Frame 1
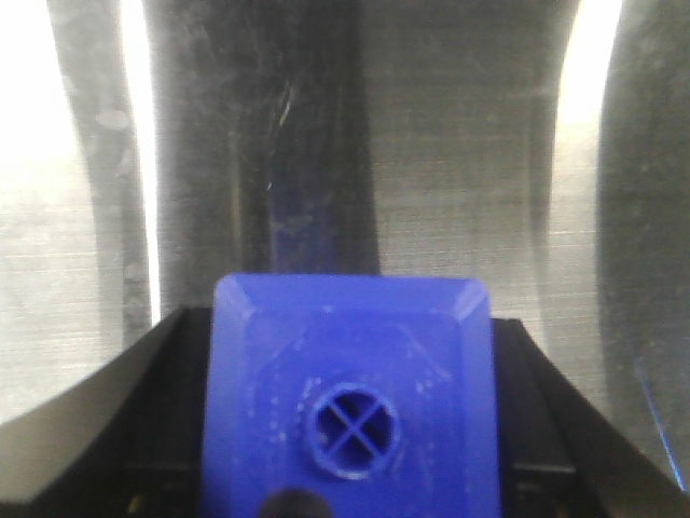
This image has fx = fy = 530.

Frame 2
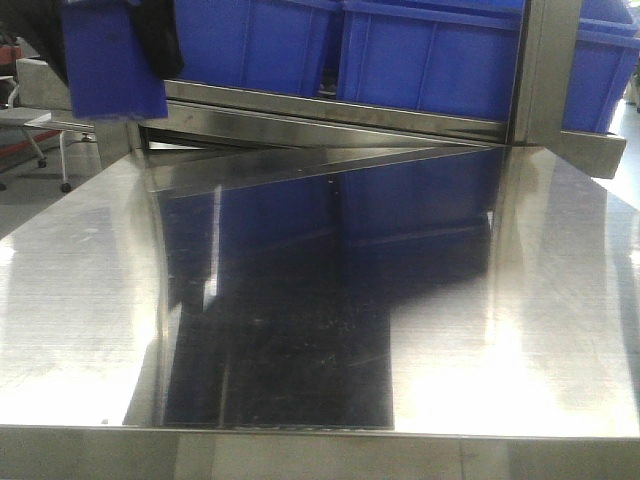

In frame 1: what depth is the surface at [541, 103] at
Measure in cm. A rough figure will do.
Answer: About 27 cm.
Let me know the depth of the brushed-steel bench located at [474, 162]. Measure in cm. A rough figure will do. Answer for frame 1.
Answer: About 26 cm.
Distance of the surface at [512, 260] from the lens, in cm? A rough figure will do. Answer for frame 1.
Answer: About 27 cm.
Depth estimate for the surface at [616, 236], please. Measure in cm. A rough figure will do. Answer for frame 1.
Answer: About 27 cm.
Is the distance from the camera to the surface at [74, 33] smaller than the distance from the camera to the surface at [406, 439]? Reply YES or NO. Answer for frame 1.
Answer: NO.
